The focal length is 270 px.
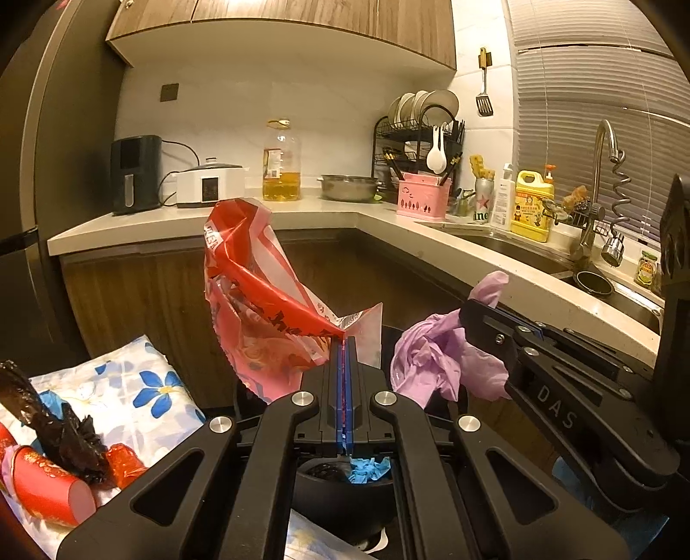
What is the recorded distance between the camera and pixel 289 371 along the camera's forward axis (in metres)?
0.138

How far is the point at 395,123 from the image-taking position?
104.6cm

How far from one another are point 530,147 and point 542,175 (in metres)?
0.135

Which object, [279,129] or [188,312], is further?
[279,129]

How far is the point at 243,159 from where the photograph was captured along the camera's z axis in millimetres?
1058

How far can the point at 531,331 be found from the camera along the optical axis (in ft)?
0.351

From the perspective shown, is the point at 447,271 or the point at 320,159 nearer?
the point at 447,271

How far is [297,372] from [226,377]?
0.818m

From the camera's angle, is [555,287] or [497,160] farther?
[497,160]

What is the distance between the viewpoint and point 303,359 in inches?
5.37

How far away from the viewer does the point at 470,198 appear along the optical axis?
3.165 ft

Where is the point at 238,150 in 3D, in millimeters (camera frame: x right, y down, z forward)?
(-473, -591, 1035)

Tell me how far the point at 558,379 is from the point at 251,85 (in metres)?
1.376

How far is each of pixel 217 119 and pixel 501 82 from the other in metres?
1.236

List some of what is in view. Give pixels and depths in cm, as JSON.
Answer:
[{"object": "red bag", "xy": [259, 302], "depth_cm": 12.8}, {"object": "cloth", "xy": [142, 387], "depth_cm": 27.5}]

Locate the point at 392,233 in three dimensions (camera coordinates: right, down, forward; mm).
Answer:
(111, -109, 585)

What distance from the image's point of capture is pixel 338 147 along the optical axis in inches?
47.80

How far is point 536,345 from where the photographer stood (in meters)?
0.089
